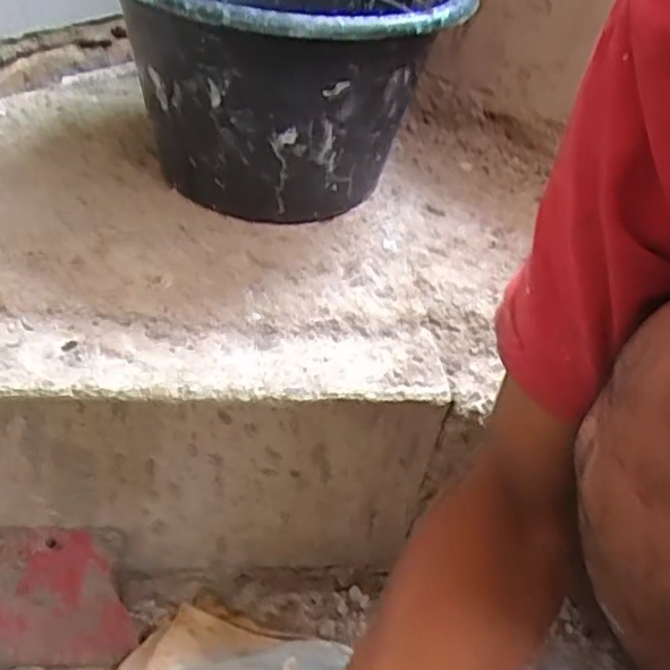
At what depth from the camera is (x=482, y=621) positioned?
370 mm

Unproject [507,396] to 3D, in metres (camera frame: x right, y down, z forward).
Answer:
(0.094, 0.033, 0.397)

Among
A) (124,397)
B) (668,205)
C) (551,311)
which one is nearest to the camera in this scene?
(668,205)

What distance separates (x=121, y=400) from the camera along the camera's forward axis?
0.453 meters

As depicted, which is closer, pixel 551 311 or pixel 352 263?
pixel 551 311

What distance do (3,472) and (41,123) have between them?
0.383 metres

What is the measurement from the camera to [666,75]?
0.242 metres

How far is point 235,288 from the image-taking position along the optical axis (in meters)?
0.537

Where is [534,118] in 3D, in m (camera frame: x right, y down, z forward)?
(0.195, -0.212, 0.692)

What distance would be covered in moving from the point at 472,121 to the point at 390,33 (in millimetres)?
277

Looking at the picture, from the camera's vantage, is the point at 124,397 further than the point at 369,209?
No

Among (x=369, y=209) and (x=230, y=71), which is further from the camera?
(x=369, y=209)

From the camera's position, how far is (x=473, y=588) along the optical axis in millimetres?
371

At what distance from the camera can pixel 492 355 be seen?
0.525m

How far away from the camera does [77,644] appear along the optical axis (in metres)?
0.546

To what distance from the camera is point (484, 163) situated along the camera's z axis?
0.706 metres

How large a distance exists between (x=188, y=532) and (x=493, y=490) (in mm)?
268

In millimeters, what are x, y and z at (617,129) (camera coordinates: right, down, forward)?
(104, -76, 262)

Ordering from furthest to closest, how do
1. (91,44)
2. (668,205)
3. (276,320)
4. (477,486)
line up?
1. (91,44)
2. (276,320)
3. (477,486)
4. (668,205)

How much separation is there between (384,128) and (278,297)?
0.165 m

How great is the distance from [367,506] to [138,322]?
0.216 meters

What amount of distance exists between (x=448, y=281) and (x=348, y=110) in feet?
0.496

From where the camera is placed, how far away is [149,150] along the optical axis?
679 mm
